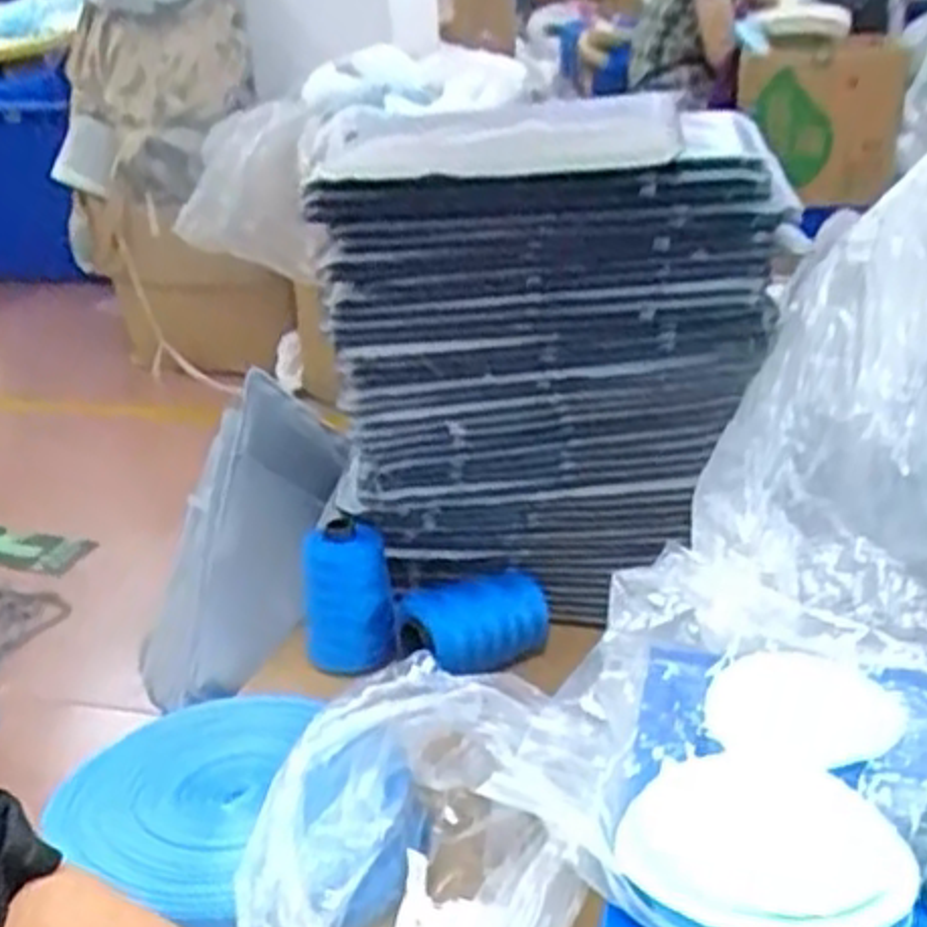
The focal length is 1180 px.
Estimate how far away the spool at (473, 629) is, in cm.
91.8
